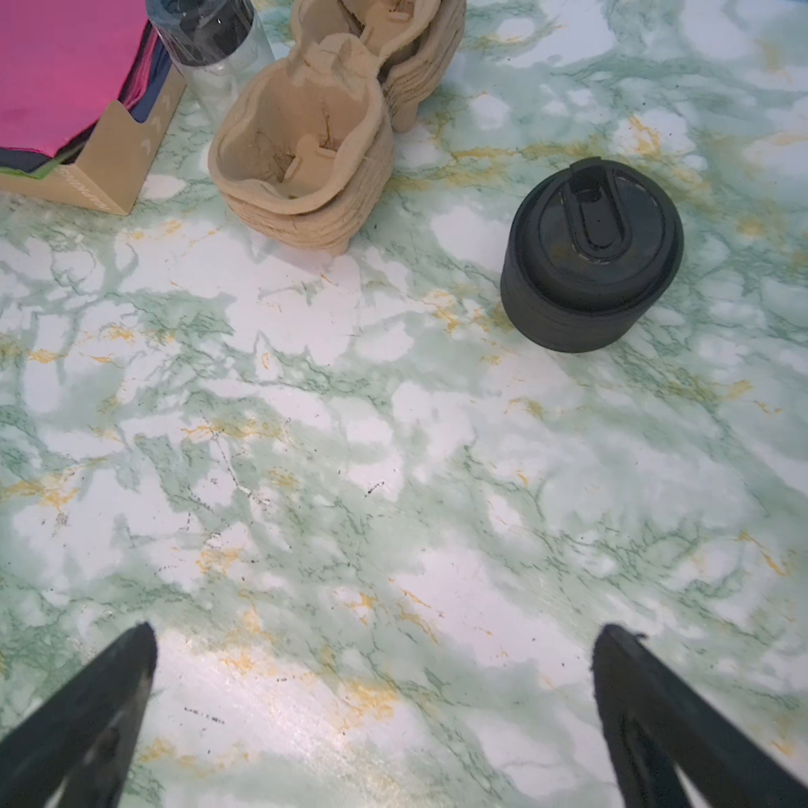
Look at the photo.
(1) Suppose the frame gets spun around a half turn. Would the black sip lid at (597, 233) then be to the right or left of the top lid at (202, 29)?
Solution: left
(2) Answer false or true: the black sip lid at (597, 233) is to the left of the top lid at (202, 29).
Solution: false
